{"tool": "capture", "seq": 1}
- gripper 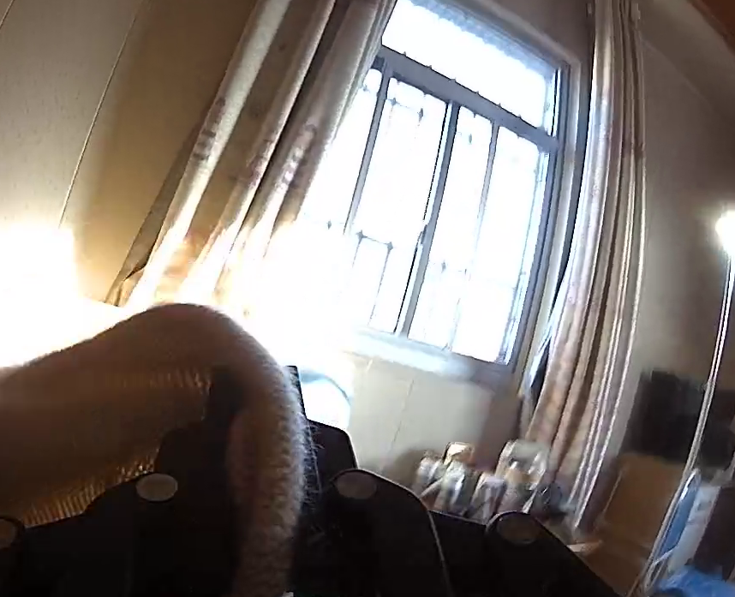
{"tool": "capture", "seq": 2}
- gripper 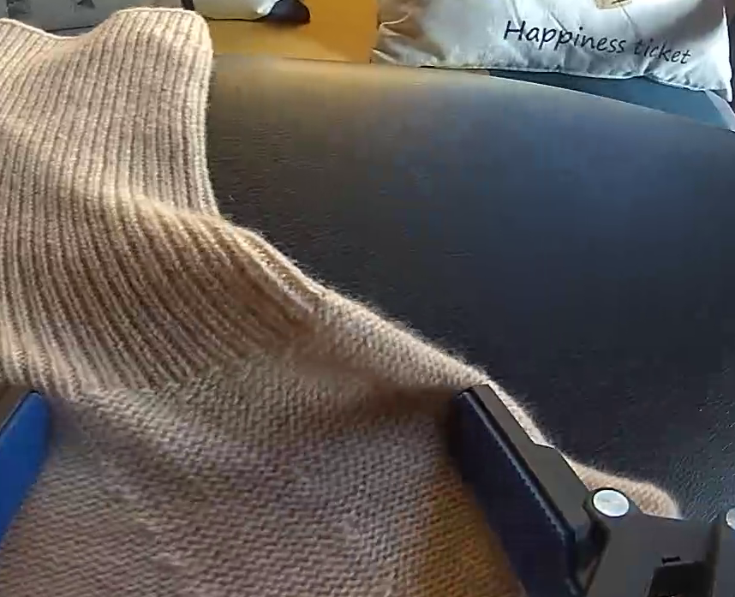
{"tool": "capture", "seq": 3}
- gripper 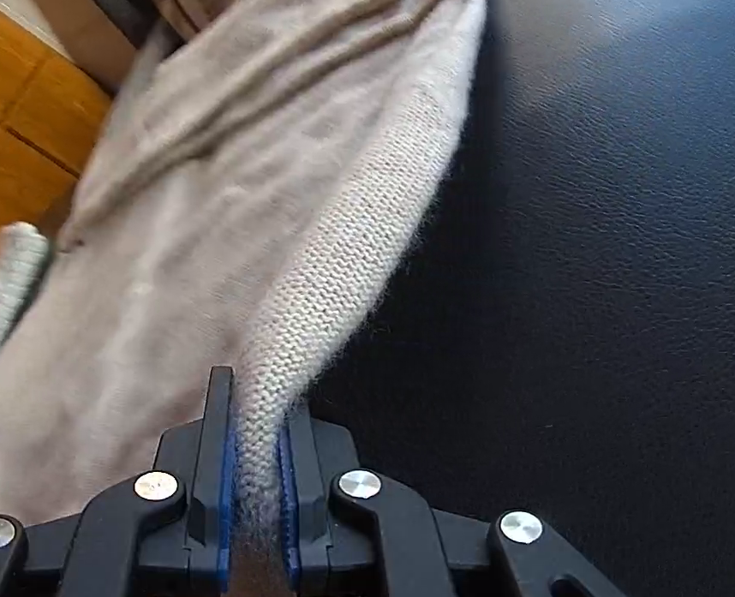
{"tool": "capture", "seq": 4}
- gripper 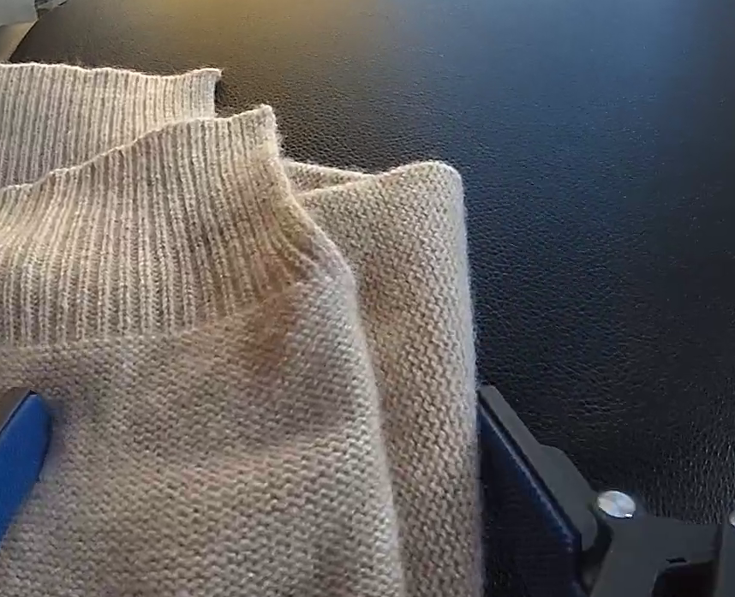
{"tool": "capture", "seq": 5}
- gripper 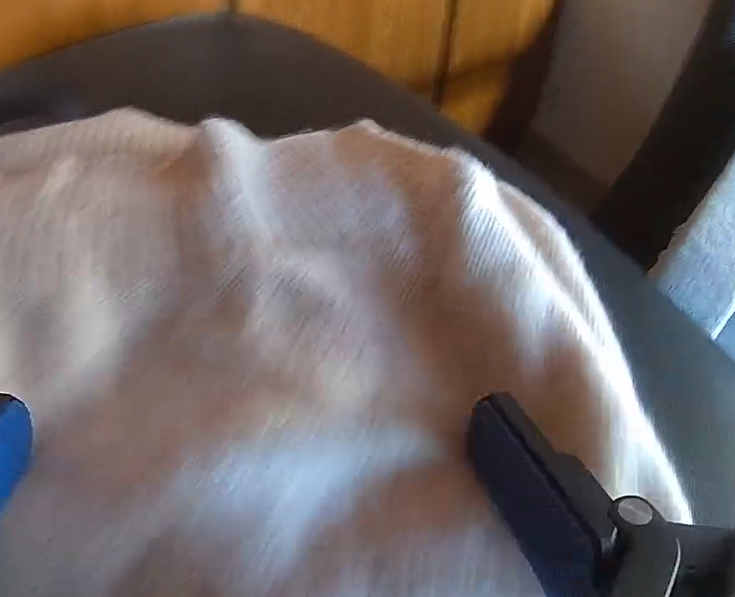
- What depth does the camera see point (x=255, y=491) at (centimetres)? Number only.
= 10
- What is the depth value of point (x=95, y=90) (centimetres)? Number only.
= 31
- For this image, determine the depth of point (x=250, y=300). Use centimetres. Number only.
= 14
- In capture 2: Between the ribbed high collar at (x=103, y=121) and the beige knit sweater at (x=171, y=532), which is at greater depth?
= ribbed high collar
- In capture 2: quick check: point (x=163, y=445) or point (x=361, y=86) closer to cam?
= point (x=163, y=445)
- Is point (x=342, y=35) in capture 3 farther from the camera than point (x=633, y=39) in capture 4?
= Yes
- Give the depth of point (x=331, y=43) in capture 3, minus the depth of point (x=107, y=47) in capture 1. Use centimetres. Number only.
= -97
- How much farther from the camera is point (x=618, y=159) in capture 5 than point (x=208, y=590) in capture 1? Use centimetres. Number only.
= 91
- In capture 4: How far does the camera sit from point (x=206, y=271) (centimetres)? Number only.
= 12
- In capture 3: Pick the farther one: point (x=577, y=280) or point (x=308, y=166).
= point (x=308, y=166)
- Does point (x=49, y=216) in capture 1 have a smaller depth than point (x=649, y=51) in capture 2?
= No
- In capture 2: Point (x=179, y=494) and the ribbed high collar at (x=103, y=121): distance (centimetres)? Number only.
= 12
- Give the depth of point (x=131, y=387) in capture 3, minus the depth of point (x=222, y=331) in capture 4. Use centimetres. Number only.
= 11
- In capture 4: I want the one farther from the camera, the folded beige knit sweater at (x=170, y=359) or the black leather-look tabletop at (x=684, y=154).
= black leather-look tabletop
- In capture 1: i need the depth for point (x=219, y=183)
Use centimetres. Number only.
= 130
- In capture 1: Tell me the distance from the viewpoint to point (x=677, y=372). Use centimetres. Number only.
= 240
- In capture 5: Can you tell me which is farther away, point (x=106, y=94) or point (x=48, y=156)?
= point (x=106, y=94)
